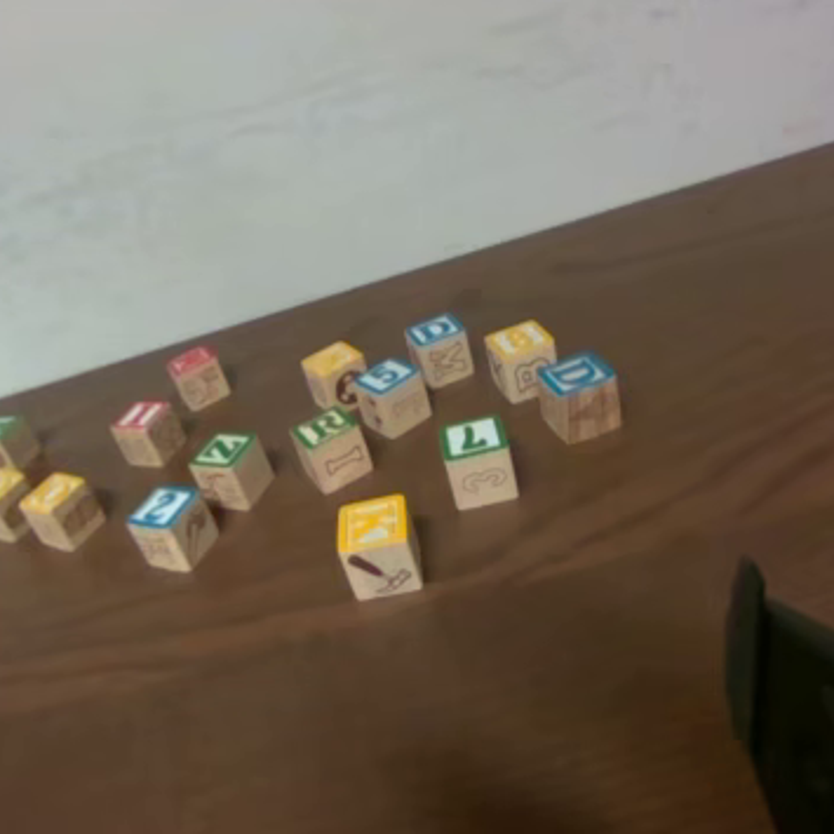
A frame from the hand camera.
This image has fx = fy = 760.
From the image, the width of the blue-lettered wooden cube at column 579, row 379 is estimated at 3.8 cm.
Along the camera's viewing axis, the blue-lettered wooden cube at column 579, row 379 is 37.2 cm out.
